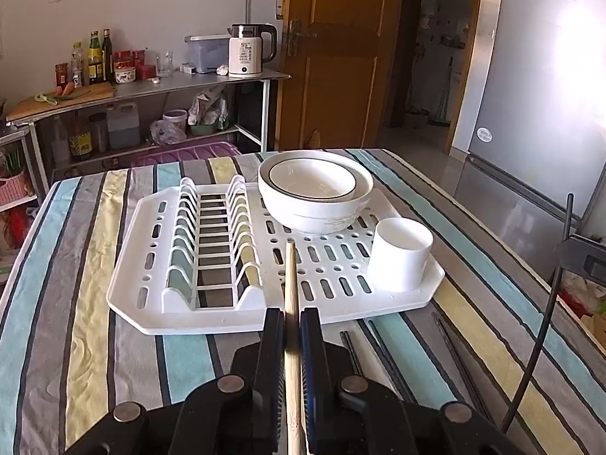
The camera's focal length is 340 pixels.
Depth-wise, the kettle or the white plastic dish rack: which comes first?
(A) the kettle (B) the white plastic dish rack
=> (B)
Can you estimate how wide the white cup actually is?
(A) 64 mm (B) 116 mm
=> (A)
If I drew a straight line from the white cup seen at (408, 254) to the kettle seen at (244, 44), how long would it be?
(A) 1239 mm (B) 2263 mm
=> (A)
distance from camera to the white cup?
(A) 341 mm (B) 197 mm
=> (A)
